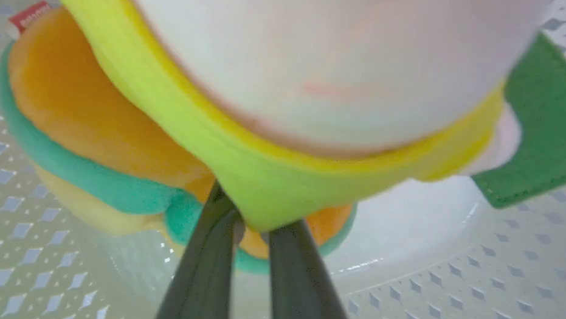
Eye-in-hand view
1. Give the depth of the spot at [437, 215] relative to the camera. Give it in centimeters.
19.3 cm
2. What distance is there between the spot at [350, 254] and the spot at [541, 251]? Give it in centimeters.
9.6 cm
3. Where along the depth axis is the spot at [458, 234], counting from the camera? Give it in centimeters.
19.2 cm
4. Give me the direct distance from the spot at [557, 247] to the spot at [444, 313]. Give it in centimeters.
6.4 cm
5. What's the range from the camera to the spot at [444, 313]? Give it in centimeters.
16.1 cm
